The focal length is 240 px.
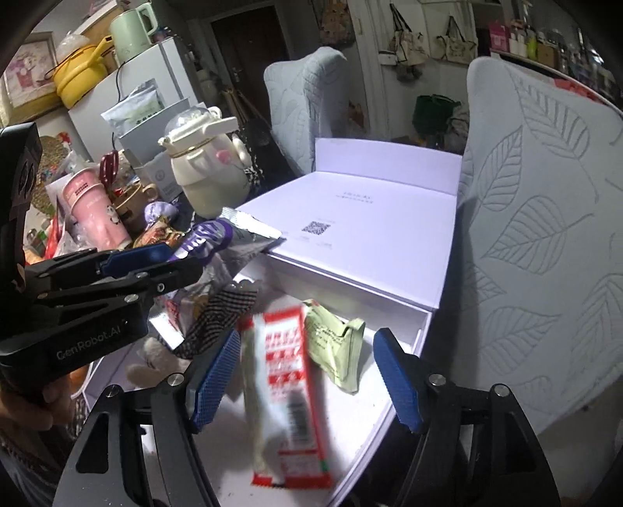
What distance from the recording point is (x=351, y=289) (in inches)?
6.14

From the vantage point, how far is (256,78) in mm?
2576

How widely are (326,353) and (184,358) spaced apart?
0.360ft

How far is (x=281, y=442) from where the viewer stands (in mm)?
131

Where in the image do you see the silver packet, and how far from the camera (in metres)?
(218, 242), 0.163 metres

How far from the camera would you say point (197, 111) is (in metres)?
0.251

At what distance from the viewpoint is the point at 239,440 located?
0.143m

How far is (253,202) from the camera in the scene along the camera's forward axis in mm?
271

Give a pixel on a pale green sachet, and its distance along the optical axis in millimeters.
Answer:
(335, 343), 168 millimeters

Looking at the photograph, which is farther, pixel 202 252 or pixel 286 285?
pixel 286 285

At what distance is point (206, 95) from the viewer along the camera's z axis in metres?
1.104

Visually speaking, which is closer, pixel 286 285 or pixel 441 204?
pixel 286 285

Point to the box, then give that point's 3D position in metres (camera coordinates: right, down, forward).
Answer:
[405,332], at (0.069, 0.046, 0.154)

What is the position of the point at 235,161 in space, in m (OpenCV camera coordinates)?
(-0.096, -0.141, 0.291)

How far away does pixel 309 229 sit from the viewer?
20.3cm

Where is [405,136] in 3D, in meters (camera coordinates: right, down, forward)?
(0.822, -1.081, 1.666)

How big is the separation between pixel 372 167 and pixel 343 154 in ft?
0.160

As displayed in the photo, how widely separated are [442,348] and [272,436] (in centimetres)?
33.5

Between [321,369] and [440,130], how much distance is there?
187.3 cm

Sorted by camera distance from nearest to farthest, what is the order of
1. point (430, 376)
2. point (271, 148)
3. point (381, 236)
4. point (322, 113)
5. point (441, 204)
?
point (430, 376) < point (381, 236) < point (441, 204) < point (322, 113) < point (271, 148)
